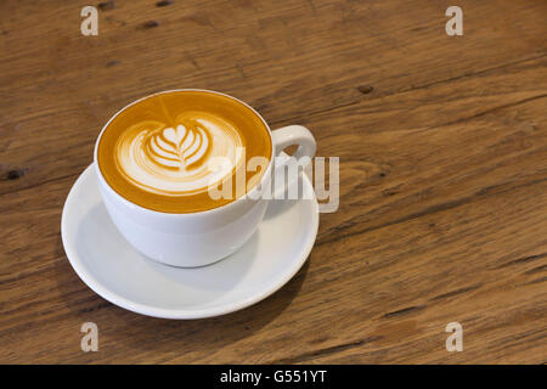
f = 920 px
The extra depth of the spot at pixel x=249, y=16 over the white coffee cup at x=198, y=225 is 25.1 centimetres.
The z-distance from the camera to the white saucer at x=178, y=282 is 55.3 centimetres.
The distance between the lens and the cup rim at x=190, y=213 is 50.6 centimetres.
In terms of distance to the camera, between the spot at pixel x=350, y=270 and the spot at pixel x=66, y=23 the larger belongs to the spot at pixel x=66, y=23.
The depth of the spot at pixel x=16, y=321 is 54.7 centimetres.
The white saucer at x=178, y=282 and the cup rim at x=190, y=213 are 6.4 centimetres apart.
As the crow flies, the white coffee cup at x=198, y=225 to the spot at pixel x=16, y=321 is 13.0 centimetres.
